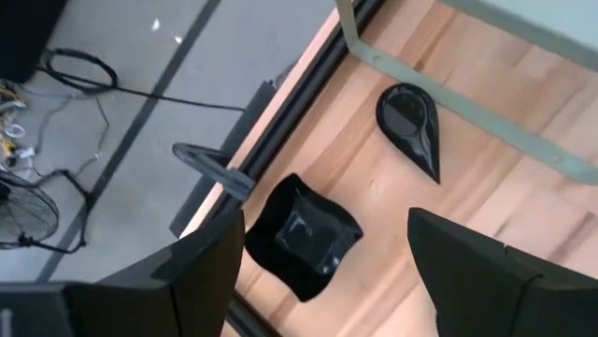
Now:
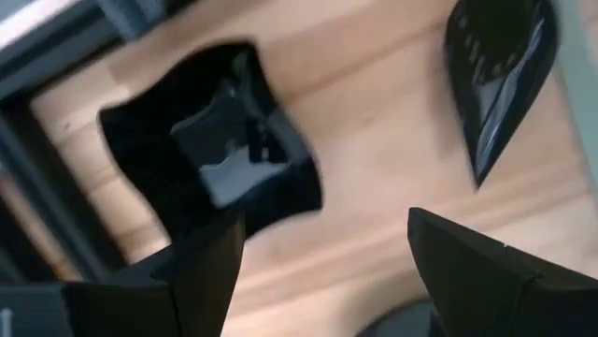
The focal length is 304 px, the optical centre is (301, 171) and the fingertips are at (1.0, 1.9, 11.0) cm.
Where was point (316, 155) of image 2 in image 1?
[352, 213]
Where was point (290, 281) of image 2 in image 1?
[379, 305]
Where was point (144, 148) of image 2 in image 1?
[268, 249]
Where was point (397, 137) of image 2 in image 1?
[390, 182]
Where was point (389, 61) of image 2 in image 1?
[365, 147]
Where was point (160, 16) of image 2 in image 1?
[254, 184]
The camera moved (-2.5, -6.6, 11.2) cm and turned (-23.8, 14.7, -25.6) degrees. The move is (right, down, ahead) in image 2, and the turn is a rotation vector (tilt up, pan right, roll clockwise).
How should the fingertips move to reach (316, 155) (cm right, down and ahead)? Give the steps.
Same point in image 1: (352, 213)
Lens distortion: small
Corrected for the turn = (352, 213) rotated by (23.8, -14.7, 25.6) degrees = (280, 89)
Parallax in y = 89 - 155 = -66 px
Pixels from centre = 89 - 171 = -82 px
Depth = (focal length * move down - pixels from centre * move ahead) / parallax = (304 * (-6.6) - (-82) * 11.2) / (-66) = (-2006.4 - (-918.4)) / (-66) = -1088 / (-66) = 16.5 cm
Right of the camera = (x - centre x) * depth / focal length = (316 - 301) * 16.5 / 304 = 0.8 cm
Down from the camera = (y - centre y) * depth / focal length = (155 - 171) * 16.5 / 304 = -0.9 cm
Offset = (right, down, depth) - fingertips = (0.8, -0.9, 16.5) - (1.0, 1.9, 11.0) = (-0.2, -2.8, 5.5) cm
Between the fingers? no
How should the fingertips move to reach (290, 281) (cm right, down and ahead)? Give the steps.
Same point in image 1: (379, 305)
Lens distortion: small
Corrected for the turn = (379, 305) rotated by (23.8, -14.7, 25.6) degrees = (265, 175)
Parallax in y = 175 - 281 = -106 px
Pixels from centre = 175 - 171 = 4 px
Depth = (focal length * move down - pixels from centre * move ahead) / parallax = (304 * (-6.6) - 4 * 11.2) / (-106) = (-2006.4 - 44.8) / (-106) = -2051.2 / (-106) = 19.4 cm
Right of the camera = (x - centre x) * depth / focal length = (290 - 301) * 19.4 / 304 = -0.7 cm
Down from the camera = (y - centre y) * depth / focal length = (281 - 171) * 19.4 / 304 = 7.0 cm
Offset = (right, down, depth) - fingertips = (-0.7, 7.0, 19.4) - (1.0, 1.9, 11.0) = (-1.7, 5.1, 8.4) cm
Between the fingers? no
